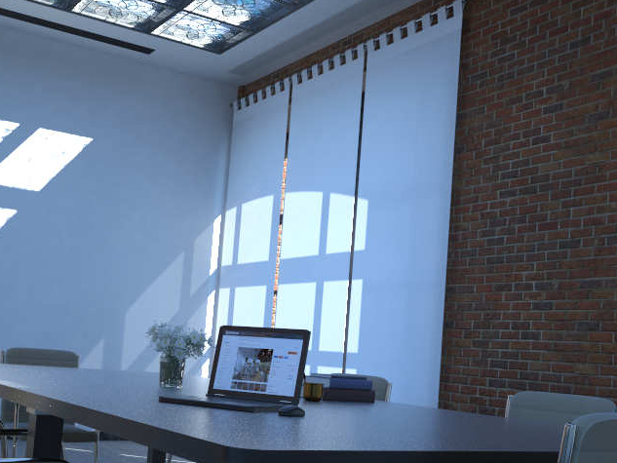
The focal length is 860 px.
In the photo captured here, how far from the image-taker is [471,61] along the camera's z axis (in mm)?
6584

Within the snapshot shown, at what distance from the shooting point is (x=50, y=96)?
8.82 m

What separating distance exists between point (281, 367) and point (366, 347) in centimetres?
413

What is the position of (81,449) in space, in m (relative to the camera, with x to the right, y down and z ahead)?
(-2.10, 2.02, 7.89)

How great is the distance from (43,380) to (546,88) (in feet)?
12.6

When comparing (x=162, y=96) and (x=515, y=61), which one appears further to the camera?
(x=162, y=96)

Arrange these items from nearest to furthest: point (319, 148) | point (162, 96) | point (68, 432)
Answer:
point (68, 432)
point (319, 148)
point (162, 96)

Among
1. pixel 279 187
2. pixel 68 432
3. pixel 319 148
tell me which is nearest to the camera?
pixel 68 432

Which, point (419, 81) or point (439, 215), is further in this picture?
point (419, 81)

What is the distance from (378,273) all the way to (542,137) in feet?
6.06

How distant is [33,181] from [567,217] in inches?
212

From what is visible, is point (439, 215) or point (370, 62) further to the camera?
point (370, 62)

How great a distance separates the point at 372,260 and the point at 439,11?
2034mm

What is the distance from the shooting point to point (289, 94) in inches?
354

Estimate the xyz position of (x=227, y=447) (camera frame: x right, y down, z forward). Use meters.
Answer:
(-0.16, 0.42, 1.66)

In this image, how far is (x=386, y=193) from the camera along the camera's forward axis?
713 cm

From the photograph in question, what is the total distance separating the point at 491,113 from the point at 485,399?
2053 millimetres

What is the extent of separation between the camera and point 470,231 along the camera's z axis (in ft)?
20.7

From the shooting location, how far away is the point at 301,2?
24.8 feet

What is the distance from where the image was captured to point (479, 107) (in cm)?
643

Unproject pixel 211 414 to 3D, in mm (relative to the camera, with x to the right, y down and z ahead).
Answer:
(-281, 528, 2461)

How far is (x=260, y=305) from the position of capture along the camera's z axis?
867cm

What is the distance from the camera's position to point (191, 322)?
9.41 m
